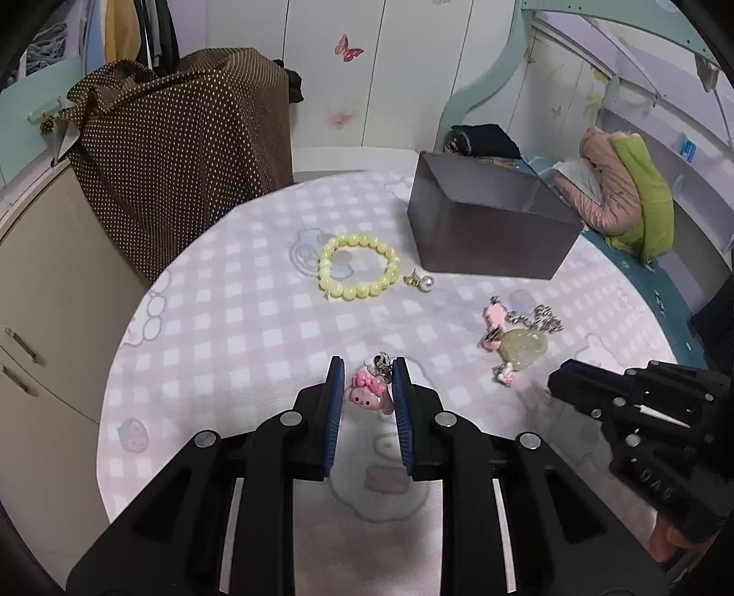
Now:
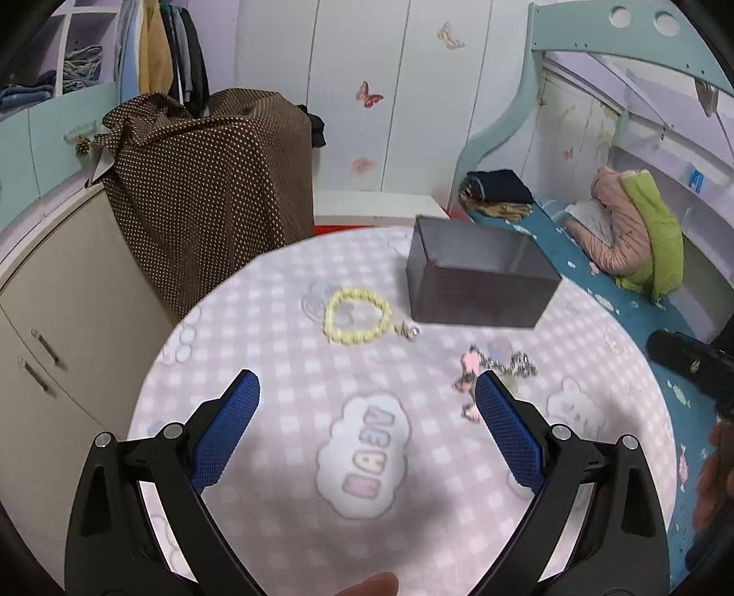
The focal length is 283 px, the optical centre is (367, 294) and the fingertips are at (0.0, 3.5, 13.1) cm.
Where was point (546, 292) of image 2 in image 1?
[568, 237]
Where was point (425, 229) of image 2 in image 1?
[433, 164]
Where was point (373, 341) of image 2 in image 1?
[381, 294]
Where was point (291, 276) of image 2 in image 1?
[274, 225]
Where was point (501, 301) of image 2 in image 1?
[523, 245]
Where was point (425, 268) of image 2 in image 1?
[441, 205]
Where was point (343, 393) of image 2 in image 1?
[351, 361]
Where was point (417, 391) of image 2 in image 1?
[439, 353]
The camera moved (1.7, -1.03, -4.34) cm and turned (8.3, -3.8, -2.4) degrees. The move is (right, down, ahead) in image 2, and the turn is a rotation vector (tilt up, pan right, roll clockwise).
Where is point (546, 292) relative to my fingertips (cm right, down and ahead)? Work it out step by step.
In image 1: (568, 237)
Lens distortion: too large to triangulate
Estimated depth ≈ 23.1 cm
Right of the camera ≈ 17.1 cm
Down from the camera ≈ -0.3 cm
From the fingertips = (right, down, depth) - fingertips = (17.1, -0.3, 23.1) - (0.0, 3.5, 13.1) = (17.1, -3.8, 10.0) cm
Between the fingers? no
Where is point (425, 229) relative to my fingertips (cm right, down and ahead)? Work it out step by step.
In image 1: (433, 164)
Lens distortion: too large to triangulate
Estimated depth ≈ 29.5 cm
Right of the camera ≈ 6.2 cm
Down from the camera ≈ -7.1 cm
From the fingertips = (right, down, depth) - fingertips = (6.2, -7.1, 29.5) - (0.0, 3.5, 13.1) = (6.2, -10.6, 16.4) cm
Between the fingers? no
